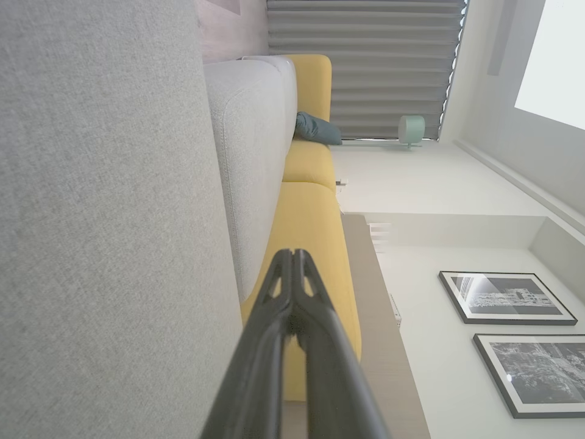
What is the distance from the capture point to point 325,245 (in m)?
1.19

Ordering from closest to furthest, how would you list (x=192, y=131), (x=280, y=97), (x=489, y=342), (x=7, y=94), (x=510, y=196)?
(x=7, y=94)
(x=192, y=131)
(x=280, y=97)
(x=489, y=342)
(x=510, y=196)

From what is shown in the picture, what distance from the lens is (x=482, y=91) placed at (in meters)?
3.31

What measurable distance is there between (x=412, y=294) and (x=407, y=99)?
2653mm

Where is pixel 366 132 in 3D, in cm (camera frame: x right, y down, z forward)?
(92.4, -109.2, 378.4)

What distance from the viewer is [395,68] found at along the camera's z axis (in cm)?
340.4

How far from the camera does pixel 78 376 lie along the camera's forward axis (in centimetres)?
15.8

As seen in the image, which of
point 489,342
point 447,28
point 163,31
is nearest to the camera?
point 163,31

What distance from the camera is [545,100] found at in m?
2.43

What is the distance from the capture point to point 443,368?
4.474ft

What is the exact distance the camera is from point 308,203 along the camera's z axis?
1.52 m

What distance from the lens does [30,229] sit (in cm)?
13.2

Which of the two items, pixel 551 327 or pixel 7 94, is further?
pixel 551 327

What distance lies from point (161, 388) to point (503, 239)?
2.57 m

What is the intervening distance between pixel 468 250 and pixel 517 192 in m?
0.76

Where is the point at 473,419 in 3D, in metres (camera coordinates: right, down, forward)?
(0.741, 0.818, 1.158)

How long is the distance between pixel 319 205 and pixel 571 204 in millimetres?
2036

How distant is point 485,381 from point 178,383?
1541 millimetres

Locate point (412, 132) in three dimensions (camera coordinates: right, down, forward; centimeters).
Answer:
(139.9, -101.5, 351.1)

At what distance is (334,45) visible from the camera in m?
3.32

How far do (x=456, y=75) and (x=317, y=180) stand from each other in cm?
265.5

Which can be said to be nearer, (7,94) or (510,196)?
(7,94)

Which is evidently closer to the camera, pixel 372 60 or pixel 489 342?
pixel 489 342
